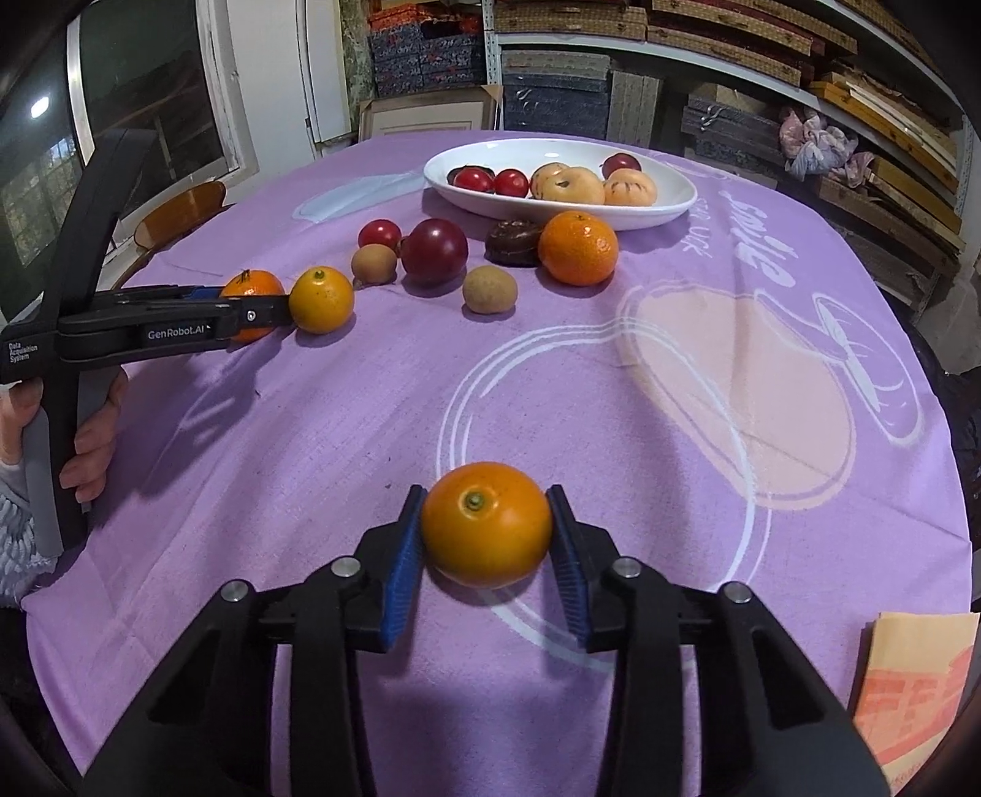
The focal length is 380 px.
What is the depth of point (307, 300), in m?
0.17
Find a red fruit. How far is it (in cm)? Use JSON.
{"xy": [434, 250], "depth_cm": 19.7}
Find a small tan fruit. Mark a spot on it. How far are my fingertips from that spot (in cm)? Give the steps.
Where the fingertips would meet: pixel (487, 507), depth ≈ 12.9 cm
Small tan fruit: pixel (488, 286), depth ≈ 18.5 cm
Forward = object depth - fingertip depth = 18.5 - 12.9 = 5.6 cm
Right of the fingertips ≈ 0.1 cm
Down from the fingertips ≈ -9.6 cm
Straight-line distance = sqrt(forward^2 + right^2 + down^2) = sqrt(5.6^2 + 0.1^2 + (-9.6)^2) = 11.1 cm
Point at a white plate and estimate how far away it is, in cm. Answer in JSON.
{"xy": [506, 153], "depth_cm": 36.7}
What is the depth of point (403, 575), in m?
0.08
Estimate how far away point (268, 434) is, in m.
0.15
